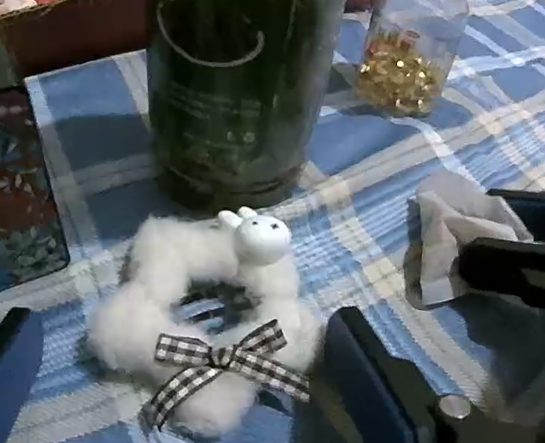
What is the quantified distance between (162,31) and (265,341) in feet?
0.272

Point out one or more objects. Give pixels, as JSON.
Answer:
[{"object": "fluffy white scrunchie", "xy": [209, 333]}]

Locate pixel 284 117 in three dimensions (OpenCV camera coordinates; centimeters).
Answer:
(0.4, -2.9, 12.8)

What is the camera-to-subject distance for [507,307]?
14.4 centimetres

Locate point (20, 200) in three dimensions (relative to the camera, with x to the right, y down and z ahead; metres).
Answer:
(-0.061, -0.005, 0.100)

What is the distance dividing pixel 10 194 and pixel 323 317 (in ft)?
0.299

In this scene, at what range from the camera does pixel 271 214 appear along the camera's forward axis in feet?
0.493

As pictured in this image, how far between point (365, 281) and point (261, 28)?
0.270ft

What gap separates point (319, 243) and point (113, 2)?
5.11 inches

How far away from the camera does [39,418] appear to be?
0.316 feet

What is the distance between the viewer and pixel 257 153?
0.135m

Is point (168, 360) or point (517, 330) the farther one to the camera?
point (517, 330)

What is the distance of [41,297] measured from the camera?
0.380ft

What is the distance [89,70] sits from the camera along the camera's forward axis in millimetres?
180

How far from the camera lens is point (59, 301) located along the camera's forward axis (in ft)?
0.382

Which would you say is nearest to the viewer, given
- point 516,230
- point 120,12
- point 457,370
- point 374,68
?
point 457,370

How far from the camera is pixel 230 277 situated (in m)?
0.124
